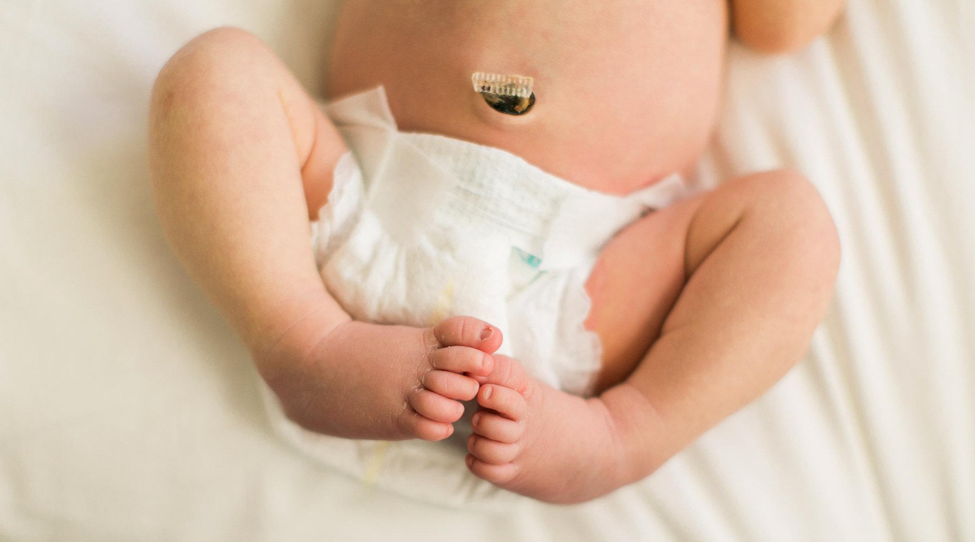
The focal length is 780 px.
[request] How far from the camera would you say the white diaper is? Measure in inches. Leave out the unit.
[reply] 10.3
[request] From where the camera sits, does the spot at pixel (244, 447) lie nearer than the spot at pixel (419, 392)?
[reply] No
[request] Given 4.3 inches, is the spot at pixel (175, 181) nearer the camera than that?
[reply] No
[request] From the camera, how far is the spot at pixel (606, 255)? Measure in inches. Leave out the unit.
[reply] 11.3
